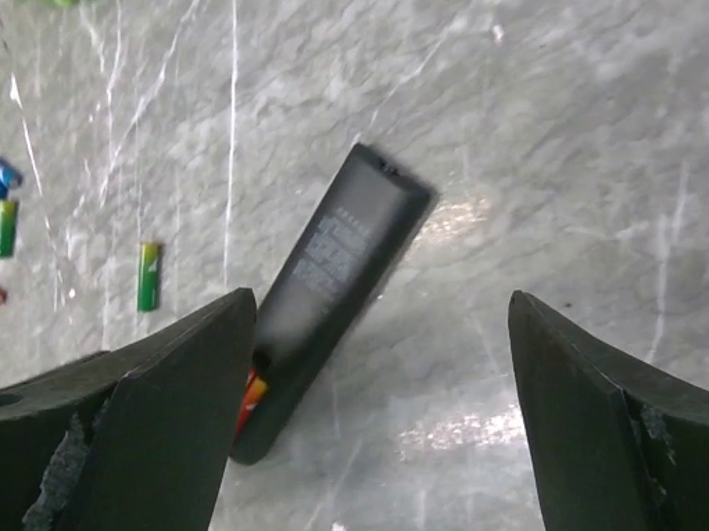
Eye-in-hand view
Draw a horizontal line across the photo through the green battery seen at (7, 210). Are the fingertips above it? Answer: no
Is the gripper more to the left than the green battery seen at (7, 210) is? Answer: no
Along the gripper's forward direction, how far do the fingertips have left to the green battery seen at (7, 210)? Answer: approx. 18.6 centimeters
